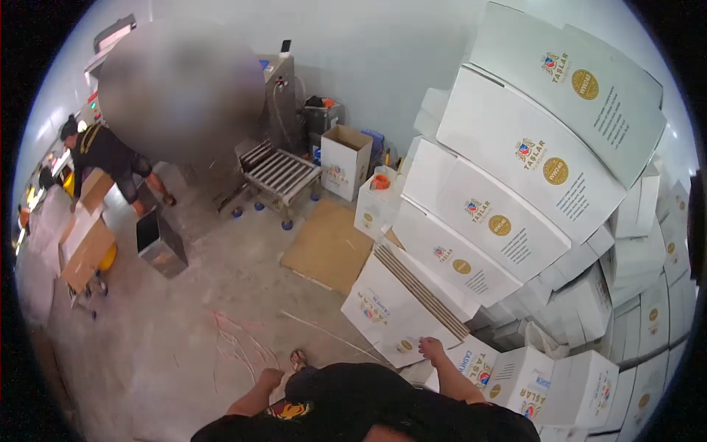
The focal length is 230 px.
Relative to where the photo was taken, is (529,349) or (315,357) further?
(315,357)

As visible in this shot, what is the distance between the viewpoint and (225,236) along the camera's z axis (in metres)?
1.70

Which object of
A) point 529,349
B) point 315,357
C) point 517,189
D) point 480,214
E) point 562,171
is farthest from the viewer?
point 315,357

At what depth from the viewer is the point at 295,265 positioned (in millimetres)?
1667

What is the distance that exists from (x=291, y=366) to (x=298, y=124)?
6.581ft

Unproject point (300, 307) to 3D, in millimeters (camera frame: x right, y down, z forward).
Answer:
(-407, 558, 1490)

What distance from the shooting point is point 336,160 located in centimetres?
177.0

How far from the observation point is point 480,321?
1.22 metres

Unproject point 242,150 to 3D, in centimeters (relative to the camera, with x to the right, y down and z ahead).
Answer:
(-96.6, -65.4, 164.6)

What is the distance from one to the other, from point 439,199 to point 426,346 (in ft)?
1.68

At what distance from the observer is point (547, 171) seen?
432 millimetres

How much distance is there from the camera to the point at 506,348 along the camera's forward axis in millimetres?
1054

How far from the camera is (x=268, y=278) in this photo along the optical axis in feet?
5.30

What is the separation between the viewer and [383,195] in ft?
4.97

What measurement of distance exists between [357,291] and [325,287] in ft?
1.25

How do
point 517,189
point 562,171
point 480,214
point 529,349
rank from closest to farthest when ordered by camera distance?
point 562,171 < point 517,189 < point 480,214 < point 529,349

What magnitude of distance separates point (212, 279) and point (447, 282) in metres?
1.73

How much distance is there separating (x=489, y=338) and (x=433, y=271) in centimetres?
90.9

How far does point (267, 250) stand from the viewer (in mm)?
1688

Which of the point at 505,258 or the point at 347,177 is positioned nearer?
the point at 505,258

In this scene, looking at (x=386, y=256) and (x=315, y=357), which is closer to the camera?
(x=386, y=256)

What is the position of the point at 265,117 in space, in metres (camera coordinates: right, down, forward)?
(-0.758, -0.911, 1.589)

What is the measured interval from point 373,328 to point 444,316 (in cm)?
50.7
